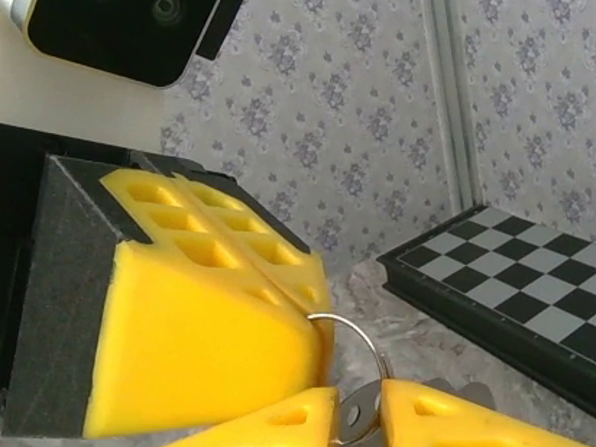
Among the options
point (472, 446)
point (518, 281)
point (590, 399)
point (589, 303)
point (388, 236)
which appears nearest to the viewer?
point (472, 446)

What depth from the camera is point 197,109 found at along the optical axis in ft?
2.274

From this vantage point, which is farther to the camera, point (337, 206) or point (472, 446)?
point (337, 206)

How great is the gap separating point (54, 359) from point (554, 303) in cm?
51.8

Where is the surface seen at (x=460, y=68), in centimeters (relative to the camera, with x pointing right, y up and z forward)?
(23.7, 22.6, 79.5)

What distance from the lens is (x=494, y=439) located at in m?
0.071

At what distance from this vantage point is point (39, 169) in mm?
137

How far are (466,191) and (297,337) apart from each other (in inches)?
32.63

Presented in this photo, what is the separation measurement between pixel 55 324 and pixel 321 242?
710mm

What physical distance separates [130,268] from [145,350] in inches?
0.55

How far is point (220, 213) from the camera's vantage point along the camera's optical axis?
0.434 feet

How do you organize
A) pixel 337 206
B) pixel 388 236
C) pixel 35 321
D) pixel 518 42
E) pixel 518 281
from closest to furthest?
pixel 35 321 → pixel 518 281 → pixel 518 42 → pixel 337 206 → pixel 388 236

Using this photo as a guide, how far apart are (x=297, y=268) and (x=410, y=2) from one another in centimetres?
73.2

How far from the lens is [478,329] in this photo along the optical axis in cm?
56.4

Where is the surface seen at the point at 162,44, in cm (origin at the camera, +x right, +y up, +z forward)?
(-3.5, 4.7, 15.0)

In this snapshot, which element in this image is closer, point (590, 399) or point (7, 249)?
point (7, 249)

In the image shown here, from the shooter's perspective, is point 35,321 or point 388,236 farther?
point 388,236

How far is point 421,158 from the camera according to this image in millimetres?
847

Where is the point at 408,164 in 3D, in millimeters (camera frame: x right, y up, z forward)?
(168, 90, 841)

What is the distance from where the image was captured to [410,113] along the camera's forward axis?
2.677 feet

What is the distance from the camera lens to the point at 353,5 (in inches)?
28.88

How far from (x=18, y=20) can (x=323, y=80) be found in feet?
2.096

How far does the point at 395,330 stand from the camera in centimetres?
62.9
